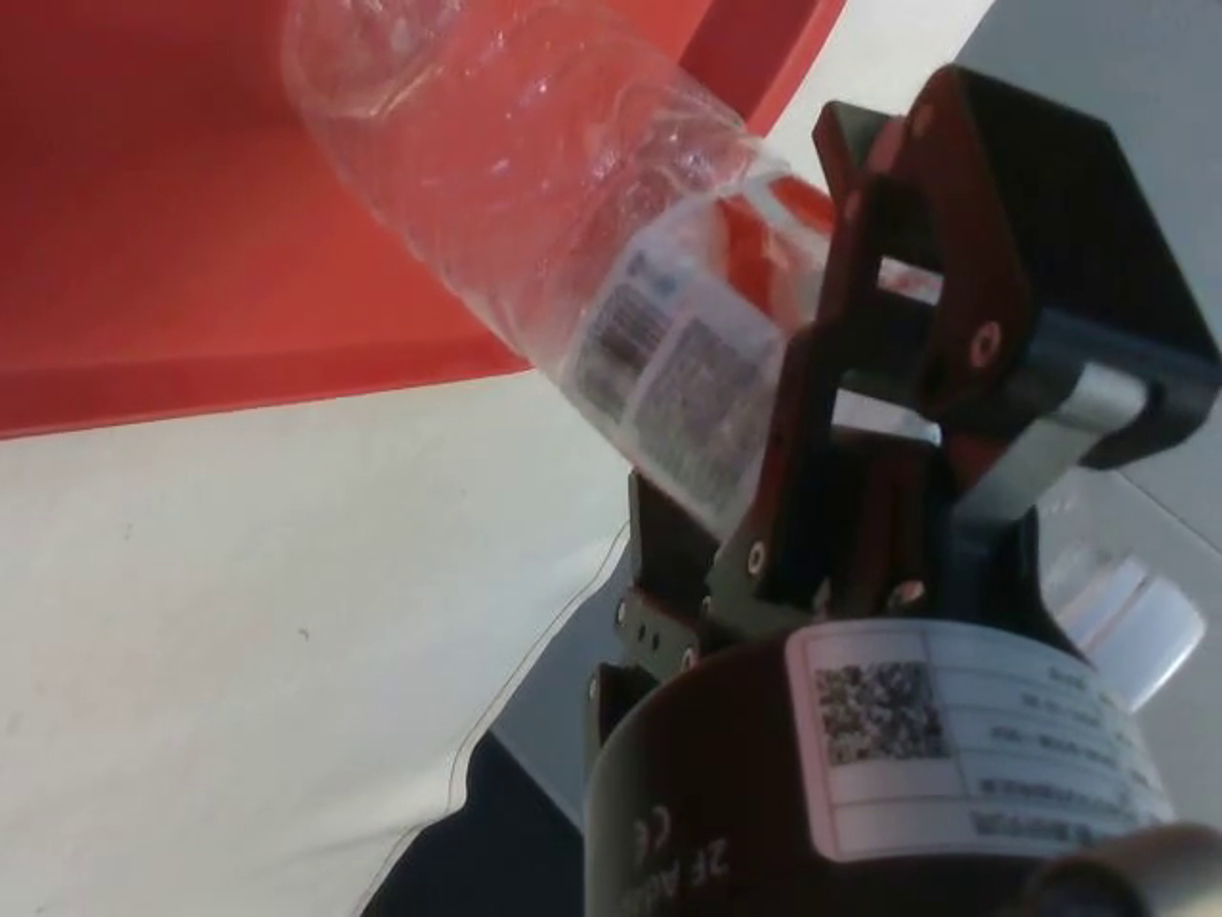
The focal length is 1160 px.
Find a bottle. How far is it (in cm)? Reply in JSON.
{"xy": [587, 199], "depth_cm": 22.6}
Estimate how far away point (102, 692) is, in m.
0.409
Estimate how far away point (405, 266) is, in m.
0.360
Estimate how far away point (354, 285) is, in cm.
34.8
